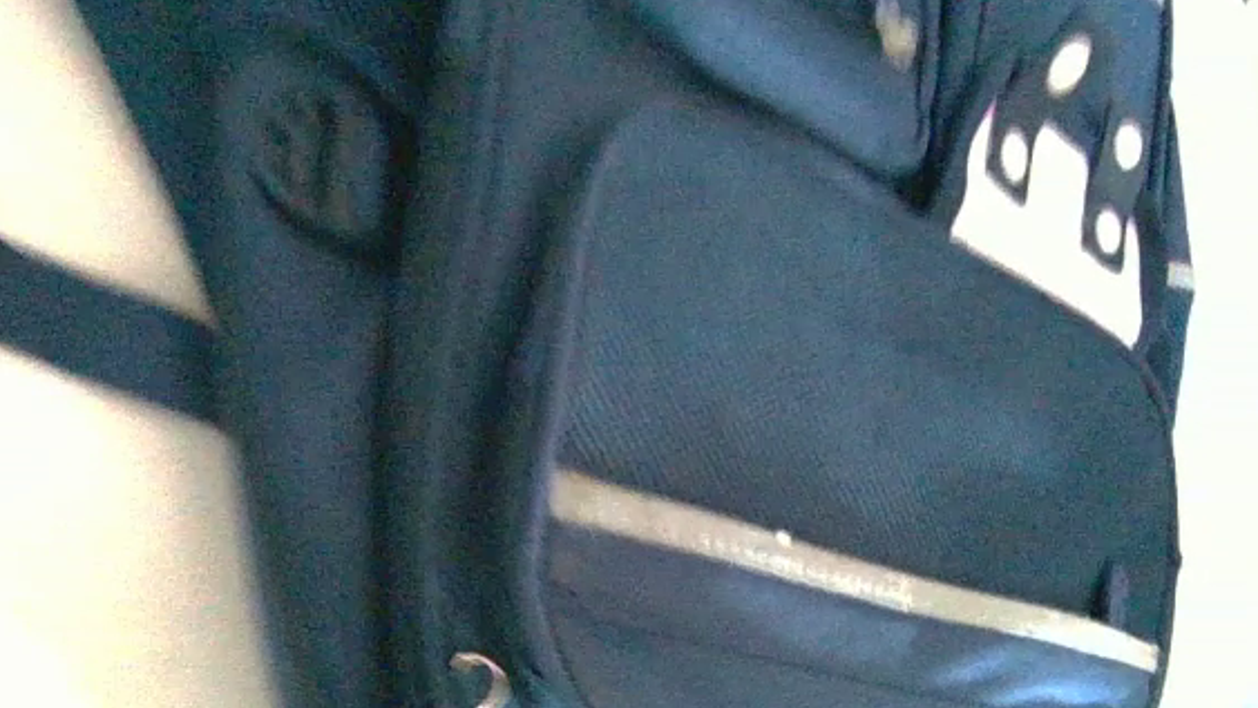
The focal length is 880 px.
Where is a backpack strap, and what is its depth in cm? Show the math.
Position in the image: (110, 338)
Opposite edges: (39, 358), (82, 277)
Apparent size = sqrt((82 - 39)^2 + (358 - 277)^2) = 92 px
Actual size: about 2.1 cm
Depth = focal length * actual size / apparent size = 880 * 2.1 / 92 = 20.1 cm
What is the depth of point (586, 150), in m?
0.204
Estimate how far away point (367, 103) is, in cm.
20.2
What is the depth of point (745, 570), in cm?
20.3
